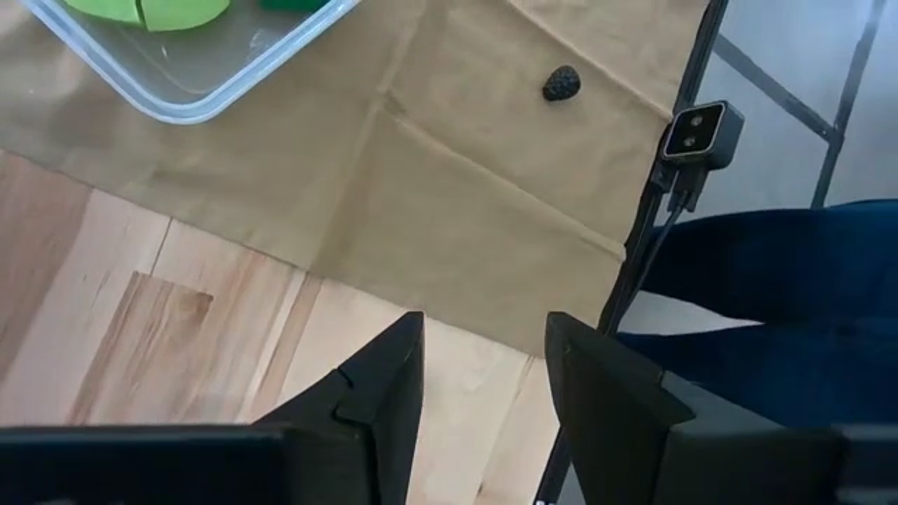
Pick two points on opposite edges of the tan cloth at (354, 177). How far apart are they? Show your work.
Physical span ≈ 39.2 cm
Endpoints: (75, 177), (646, 177)
Span in the image = 646 - 75 = 571 px
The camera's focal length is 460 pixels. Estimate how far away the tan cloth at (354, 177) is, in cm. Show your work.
Depth = focal length · physical span / span in the image = 460 · 39.2 / 571 = 31.6 cm
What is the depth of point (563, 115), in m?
0.349
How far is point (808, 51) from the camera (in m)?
1.671
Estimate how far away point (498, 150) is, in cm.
33.0
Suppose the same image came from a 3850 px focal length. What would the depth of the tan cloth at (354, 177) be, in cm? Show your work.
Depth = focal length · physical span / span in the image = 3850 · 39.2 / 571 = 264.3 cm
